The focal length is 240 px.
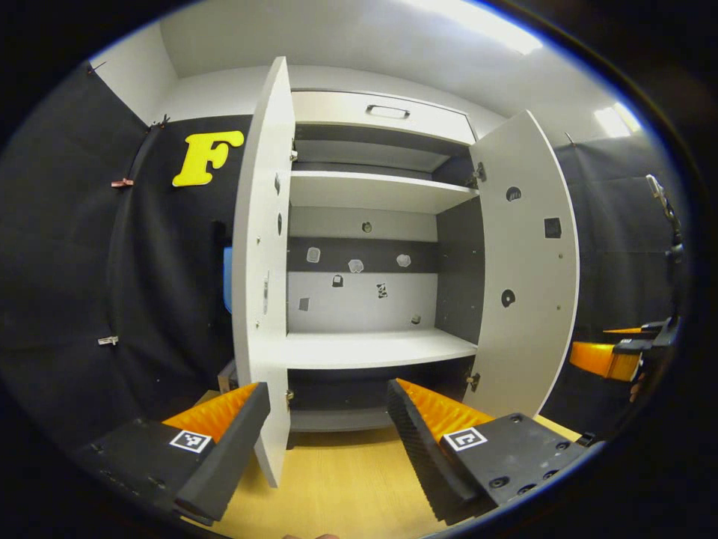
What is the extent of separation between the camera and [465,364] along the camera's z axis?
1.890 ft

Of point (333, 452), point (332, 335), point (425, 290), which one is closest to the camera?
point (333, 452)

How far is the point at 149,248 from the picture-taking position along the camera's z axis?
59.5cm

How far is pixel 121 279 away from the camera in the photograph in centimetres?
53.3

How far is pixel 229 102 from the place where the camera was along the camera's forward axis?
0.729 m

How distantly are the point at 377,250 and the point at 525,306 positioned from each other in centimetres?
49.9

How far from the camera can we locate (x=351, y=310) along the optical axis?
0.740 m

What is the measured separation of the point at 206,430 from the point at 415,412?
0.319 ft

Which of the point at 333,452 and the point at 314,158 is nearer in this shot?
the point at 333,452

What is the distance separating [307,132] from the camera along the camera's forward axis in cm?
47.2

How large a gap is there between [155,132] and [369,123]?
969 millimetres

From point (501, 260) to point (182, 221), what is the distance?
958 millimetres

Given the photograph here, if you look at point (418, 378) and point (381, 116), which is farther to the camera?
point (418, 378)

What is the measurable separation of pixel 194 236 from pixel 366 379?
0.800m

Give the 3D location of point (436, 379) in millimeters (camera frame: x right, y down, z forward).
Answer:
(274, 413, 701)

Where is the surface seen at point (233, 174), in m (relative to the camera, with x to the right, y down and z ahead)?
(-0.442, -0.402, 0.718)

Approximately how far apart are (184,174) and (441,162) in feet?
3.064

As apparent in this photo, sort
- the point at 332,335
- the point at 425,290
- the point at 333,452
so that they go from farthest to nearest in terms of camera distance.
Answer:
the point at 425,290, the point at 332,335, the point at 333,452

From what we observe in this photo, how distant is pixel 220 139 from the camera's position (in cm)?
70.3

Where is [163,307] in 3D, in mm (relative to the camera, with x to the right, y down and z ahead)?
(-666, 149, 610)

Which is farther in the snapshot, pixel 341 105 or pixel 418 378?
pixel 418 378

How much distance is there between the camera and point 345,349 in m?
0.503

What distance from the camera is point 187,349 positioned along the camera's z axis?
0.636 metres
